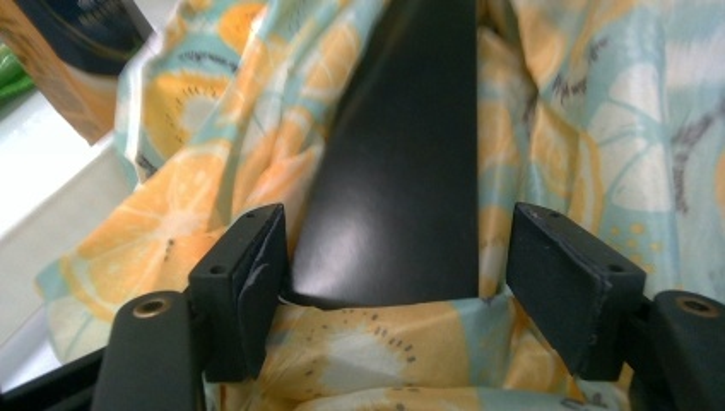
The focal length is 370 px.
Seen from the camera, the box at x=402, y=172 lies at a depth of 0.103 metres.
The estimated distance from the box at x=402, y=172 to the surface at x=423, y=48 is 0.059 metres.
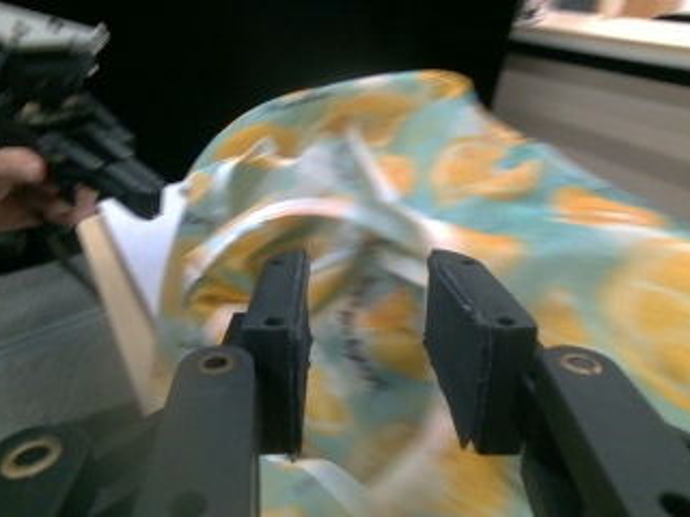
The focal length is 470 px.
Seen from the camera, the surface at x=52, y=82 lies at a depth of 0.290 metres.
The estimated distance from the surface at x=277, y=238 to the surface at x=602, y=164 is 1.690 metres.
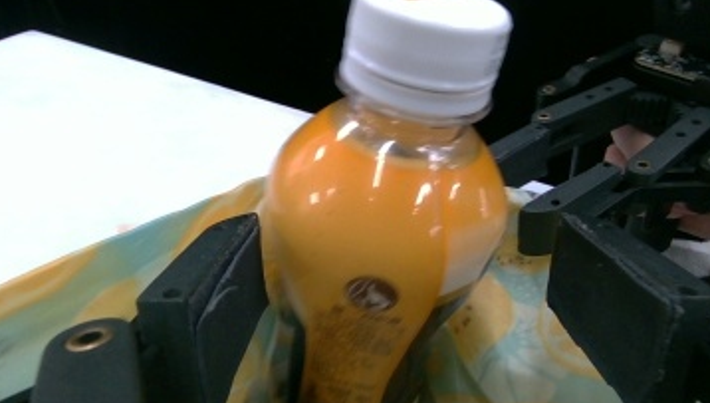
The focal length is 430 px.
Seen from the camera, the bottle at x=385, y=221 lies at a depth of 0.084 metres.
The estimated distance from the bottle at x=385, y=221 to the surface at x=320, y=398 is 0.067 metres.
